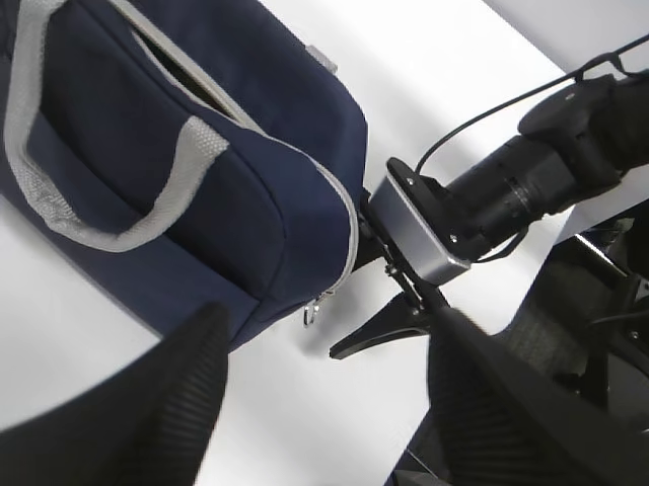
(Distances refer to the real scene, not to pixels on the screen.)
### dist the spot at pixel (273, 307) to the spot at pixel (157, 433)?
About 17.6 cm, straight-line.

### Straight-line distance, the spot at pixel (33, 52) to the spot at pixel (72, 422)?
The distance is about 18.5 cm.

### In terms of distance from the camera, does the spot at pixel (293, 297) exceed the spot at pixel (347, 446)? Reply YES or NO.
NO

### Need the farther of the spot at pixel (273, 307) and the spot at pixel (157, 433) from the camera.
The farther one is the spot at pixel (273, 307).

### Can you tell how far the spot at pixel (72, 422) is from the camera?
Its depth is about 6.7 cm.

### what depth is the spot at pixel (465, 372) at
It's roughly 10.5 cm from the lens.

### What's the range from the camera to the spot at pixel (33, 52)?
Approximately 20.1 cm.

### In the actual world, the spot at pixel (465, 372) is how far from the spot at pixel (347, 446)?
roughly 32.2 cm

